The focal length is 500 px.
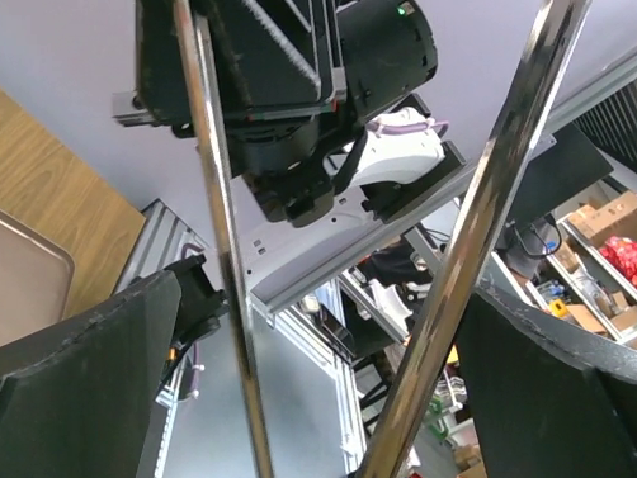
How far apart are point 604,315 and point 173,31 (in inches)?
164.10

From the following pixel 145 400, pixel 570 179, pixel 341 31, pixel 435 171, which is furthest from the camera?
pixel 570 179

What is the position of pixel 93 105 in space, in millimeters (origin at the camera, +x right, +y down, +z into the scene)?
(-350, -207, 756)

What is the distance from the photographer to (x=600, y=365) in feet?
0.254

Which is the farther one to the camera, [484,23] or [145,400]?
[484,23]

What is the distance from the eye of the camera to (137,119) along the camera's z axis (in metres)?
0.175

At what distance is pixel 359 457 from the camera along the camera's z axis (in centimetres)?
93.0

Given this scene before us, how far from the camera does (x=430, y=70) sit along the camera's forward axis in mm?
272

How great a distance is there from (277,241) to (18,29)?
50.7 cm

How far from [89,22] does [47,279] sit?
14.97 inches

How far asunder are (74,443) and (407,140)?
1.344 feet

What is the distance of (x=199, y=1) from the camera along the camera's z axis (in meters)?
0.109

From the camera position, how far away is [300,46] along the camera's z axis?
0.149 m

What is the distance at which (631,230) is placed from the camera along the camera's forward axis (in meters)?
3.752

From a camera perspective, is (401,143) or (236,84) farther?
(401,143)

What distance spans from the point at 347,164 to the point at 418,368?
0.778ft

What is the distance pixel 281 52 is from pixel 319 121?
0.147m

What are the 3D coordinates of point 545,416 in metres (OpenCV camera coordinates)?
(0.040, 0.031, 0.087)

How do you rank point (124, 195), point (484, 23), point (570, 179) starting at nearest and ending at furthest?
point (484, 23), point (124, 195), point (570, 179)

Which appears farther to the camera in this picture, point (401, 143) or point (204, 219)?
point (204, 219)

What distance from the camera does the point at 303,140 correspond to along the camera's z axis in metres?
0.264

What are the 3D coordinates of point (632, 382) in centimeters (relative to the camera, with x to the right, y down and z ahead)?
(4.2, 1.9, 6.7)

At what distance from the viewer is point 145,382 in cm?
12.4
